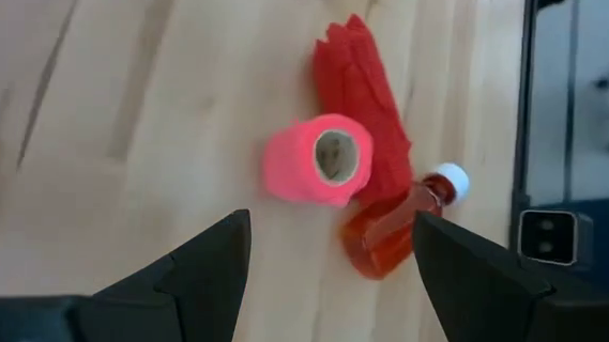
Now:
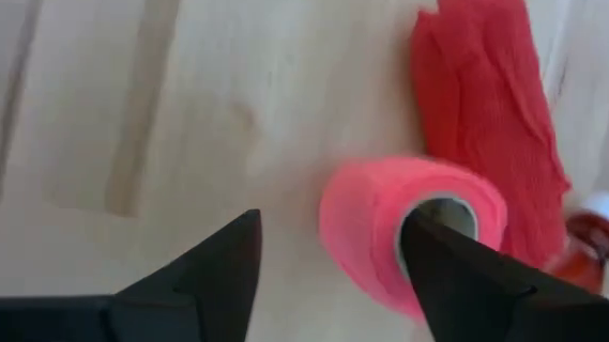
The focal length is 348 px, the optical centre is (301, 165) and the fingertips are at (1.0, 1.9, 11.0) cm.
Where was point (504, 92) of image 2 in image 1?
[366, 84]
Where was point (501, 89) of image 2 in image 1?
[364, 82]
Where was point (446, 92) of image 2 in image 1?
[335, 85]
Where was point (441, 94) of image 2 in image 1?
[332, 87]
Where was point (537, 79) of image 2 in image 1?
[384, 77]
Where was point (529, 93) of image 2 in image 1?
[379, 85]
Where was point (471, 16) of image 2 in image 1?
[345, 42]
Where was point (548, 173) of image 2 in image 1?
[396, 133]
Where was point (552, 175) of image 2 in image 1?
[399, 135]
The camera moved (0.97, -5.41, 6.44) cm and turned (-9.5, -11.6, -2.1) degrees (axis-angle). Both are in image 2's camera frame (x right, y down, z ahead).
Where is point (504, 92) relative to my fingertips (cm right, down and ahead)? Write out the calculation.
Match in image 1: (366, 84)
Lens distortion: small
With the camera's turn undone = (366, 84) rotated by (9.5, 11.6, 2.1) degrees = (454, 17)
Shift in y = 17 - 92 = -75 px
Pixels from centre = 17 - 165 = -148 px
Depth = (focal length * move down - pixels from centre * move ahead) / shift = (348 * (-5.41) - (-148) * 6.44) / (-75) = (-1882.68 - (-953.12)) / (-75) = -929.56 / (-75) = 12.4 cm
Right of the camera = (x - centre x) * depth / focal length = (504 - 301) * 12.4 / 348 = 7.2 cm
Down from the camera = (y - centre y) * depth / focal length = (92 - 165) * 12.4 / 348 = -2.6 cm
From the fingertips = (right, down, depth) - fingertips = (7.2, -2.6, 12.4) - (1.0, 1.9, 11.0) = (6.2, -4.5, 1.4) cm
If I closed now, would that point be between the fingertips? no
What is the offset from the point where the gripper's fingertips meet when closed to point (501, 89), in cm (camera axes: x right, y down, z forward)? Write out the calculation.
Match in image 1: (364, 82)
Lens distortion: small
With the camera's turn undone = (364, 82) rotated by (9.5, 11.6, 2.1) degrees = (451, 14)
Shift in y = 14 - 89 = -75 px
Pixels from centre = 14 - 165 = -151 px
Depth = (focal length * move down - pixels from centre * move ahead) / shift = (348 * (-5.41) - (-151) * 6.44) / (-75) = (-1882.68 - (-972.44)) / (-75) = -910.24 / (-75) = 12.1 cm
Right of the camera = (x - centre x) * depth / focal length = (501 - 301) * 12.1 / 348 = 7.0 cm
Down from the camera = (y - centre y) * depth / focal length = (89 - 165) * 12.1 / 348 = -2.6 cm
From the fingertips = (right, down, depth) - fingertips = (7.0, -2.6, 12.1) - (1.0, 1.9, 11.0) = (6.0, -4.5, 1.1) cm
If I closed now, would that point be between the fingertips? no
